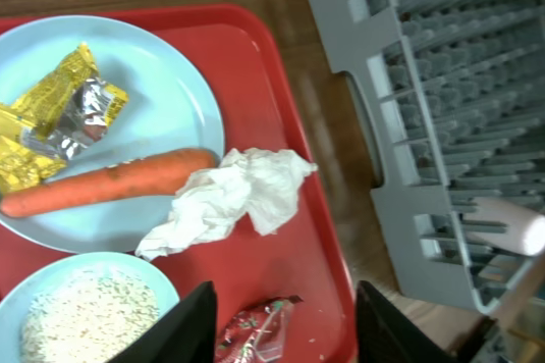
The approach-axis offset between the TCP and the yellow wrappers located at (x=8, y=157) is 0.138m.
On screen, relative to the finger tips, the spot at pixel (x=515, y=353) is lower.
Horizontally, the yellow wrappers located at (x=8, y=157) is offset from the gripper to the left.
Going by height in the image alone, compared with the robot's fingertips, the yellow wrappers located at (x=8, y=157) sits higher.
